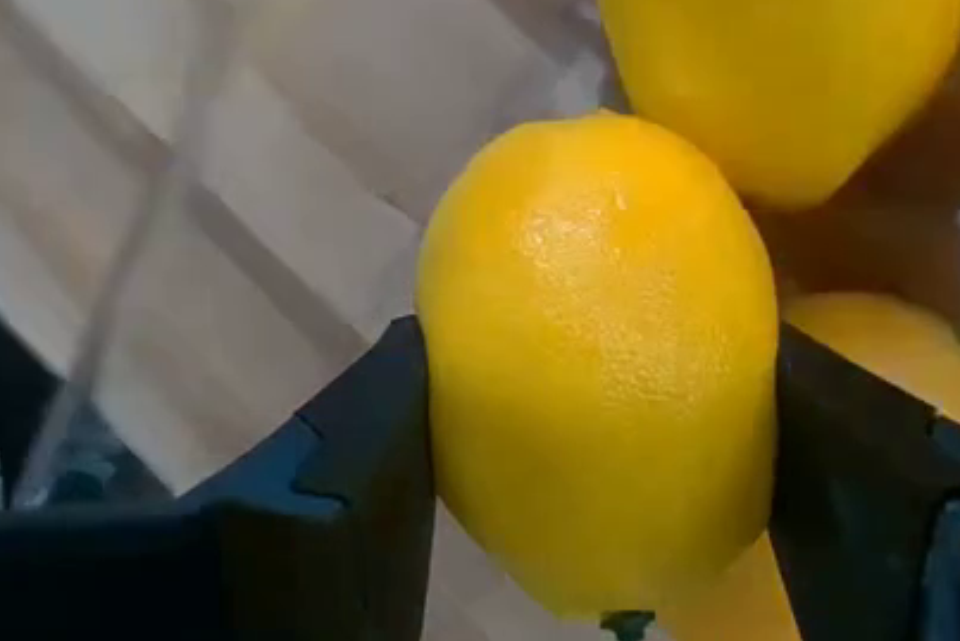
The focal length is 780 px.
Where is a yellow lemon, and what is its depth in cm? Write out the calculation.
Position in the image: (596, 275)
Opposite edges: (430, 382), (776, 346)
Span in pixels = √((776 − 430)² + (382 − 346)²) = 348 px
Physical span ≈ 4.0 cm
Depth = focal length × physical span ÷ span in pixels = 780 × 4.0 ÷ 348 = 9.0 cm
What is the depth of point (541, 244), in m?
0.086
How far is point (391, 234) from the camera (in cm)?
19.2
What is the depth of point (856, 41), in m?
0.102
